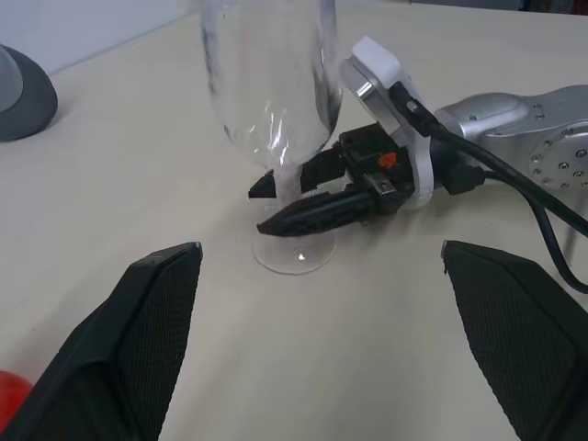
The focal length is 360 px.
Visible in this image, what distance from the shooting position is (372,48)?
0.20 m

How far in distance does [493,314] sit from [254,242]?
0.716ft

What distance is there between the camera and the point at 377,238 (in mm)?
276

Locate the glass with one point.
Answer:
(275, 83)

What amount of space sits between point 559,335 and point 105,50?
734 millimetres

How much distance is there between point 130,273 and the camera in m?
0.07

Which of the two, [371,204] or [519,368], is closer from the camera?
[519,368]

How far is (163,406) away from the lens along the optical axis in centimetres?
7.3

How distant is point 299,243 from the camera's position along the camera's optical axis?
279 millimetres

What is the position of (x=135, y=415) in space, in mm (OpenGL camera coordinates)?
(-28, -34, -63)

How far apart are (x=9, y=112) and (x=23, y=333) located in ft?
0.96

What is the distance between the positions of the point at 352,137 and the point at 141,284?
20.3 centimetres

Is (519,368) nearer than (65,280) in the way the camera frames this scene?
Yes

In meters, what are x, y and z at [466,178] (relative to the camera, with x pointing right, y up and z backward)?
(0.112, 0.029, -0.235)

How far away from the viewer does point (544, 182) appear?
0.804 ft

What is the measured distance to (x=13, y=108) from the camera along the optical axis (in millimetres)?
404

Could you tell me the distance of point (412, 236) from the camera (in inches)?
10.80

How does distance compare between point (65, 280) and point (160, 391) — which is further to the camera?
point (65, 280)
